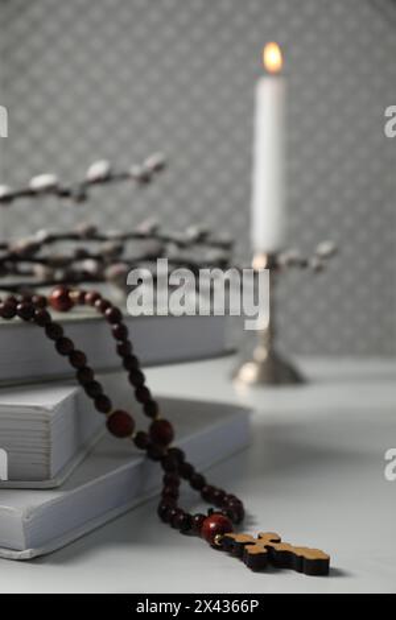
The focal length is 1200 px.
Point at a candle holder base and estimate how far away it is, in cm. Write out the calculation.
Location: (267, 371)
Endpoints: (236, 368), (302, 376)
Span in the image = sqrt((302 - 236)^2 + (376 - 368)^2) = 66 px
Physical span: about 4.8 cm
Distance from the camera = focal length * physical span / span in the image = 1200 * 4.8 / 66 = 87.3 cm
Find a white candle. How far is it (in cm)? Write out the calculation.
Location: (269, 157)
Endpoints: (267, 249), (272, 44)
Span in the image = sqrt((272 - 267)^2 + (249 - 44)^2) = 205 px
Physical span: about 15.2 cm
Distance from the camera = focal length * physical span / span in the image = 1200 * 15.2 / 205 = 89.0 cm
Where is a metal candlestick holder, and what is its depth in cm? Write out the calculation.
Location: (265, 337)
Endpoints: (259, 384), (297, 251)
Span in the image = sqrt((297 - 259)^2 + (384 - 251)^2) = 138 px
Physical span: about 10.0 cm
Distance from the camera = focal length * physical span / span in the image = 1200 * 10.0 / 138 = 87.0 cm
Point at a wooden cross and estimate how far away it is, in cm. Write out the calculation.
Location: (275, 553)
Endpoints: (222, 541), (329, 565)
Span in the image = sqrt((329 - 222)^2 + (565 - 541)^2) = 110 px
Physical span: about 4.7 cm
Distance from the camera = focal length * physical span / span in the image = 1200 * 4.7 / 110 = 51.3 cm
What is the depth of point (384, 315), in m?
1.09
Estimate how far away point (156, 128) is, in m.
1.10
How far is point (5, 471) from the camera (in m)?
0.54
